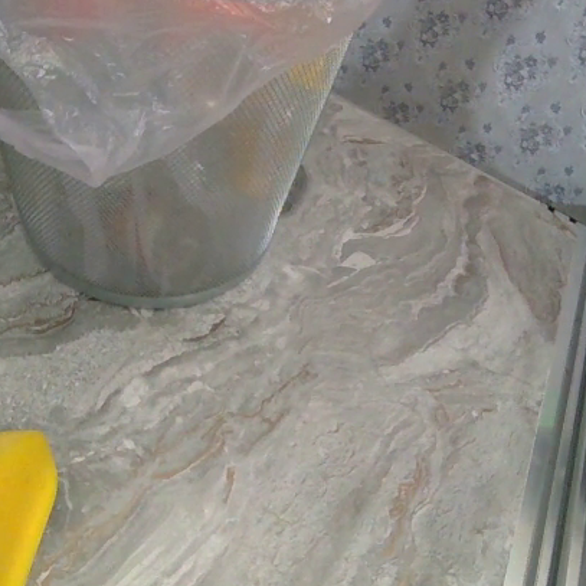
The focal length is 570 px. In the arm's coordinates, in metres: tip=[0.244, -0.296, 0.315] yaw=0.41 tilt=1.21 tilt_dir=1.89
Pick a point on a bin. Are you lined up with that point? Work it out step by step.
Bin: at (147, 177)
Where the gripper would land if lowered straight down: below the picture
Error right in the picture ≈ -0.077 m
Error up in the picture ≈ 0.221 m
Picture right, in the arm's axes = (cos(yaw), sin(yaw)) = (cos(0.41), sin(0.41)) = (0.917, 0.399)
Picture up, in the arm's axes = (-sin(yaw), cos(yaw)) = (-0.399, 0.917)
Move = error right × picture right + error up × picture up = -0.077 × (0.917, 0.399) + 0.221 × (-0.399, 0.917) = (-0.159, 0.172) m
New position = tip + move = (0.244, -0.296) + (-0.159, 0.172) = (0.085, -0.124) m
Length of the move = √((-0.159)² + 0.172²) = 0.234 m
Lined up (within 0.02 m)? 0.234 ≥ 0.02, so no
